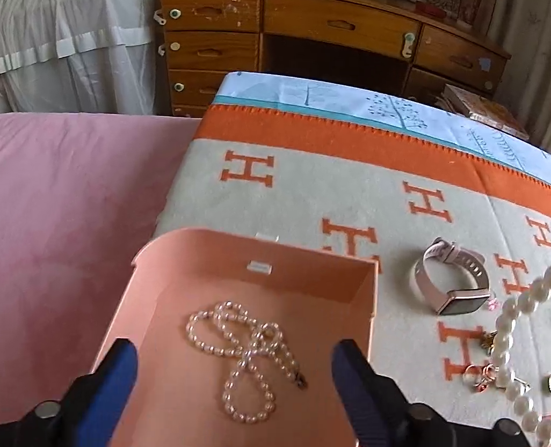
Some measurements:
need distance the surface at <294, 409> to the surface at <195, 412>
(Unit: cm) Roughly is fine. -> 6 cm
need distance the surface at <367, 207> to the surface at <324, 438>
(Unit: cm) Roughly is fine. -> 19 cm
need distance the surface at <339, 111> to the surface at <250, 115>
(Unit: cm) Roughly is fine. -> 11 cm
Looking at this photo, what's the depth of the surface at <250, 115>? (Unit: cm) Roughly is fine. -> 36 cm
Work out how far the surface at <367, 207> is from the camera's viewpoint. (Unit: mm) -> 281 mm
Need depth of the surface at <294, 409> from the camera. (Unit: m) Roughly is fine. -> 0.16 m
